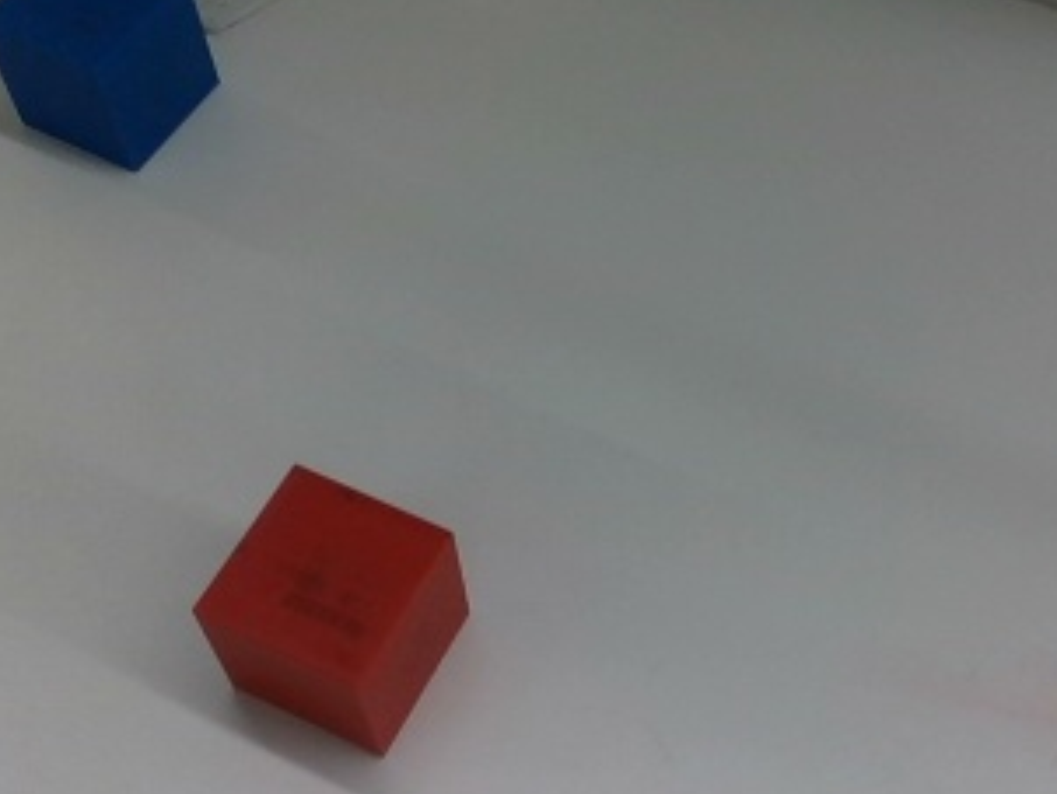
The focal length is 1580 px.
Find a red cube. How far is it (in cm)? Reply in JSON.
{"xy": [334, 606], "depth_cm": 39.8}
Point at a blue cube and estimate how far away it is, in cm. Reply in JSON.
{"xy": [92, 29], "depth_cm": 51.3}
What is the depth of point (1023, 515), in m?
0.473
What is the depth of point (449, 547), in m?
0.410
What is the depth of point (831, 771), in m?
0.433
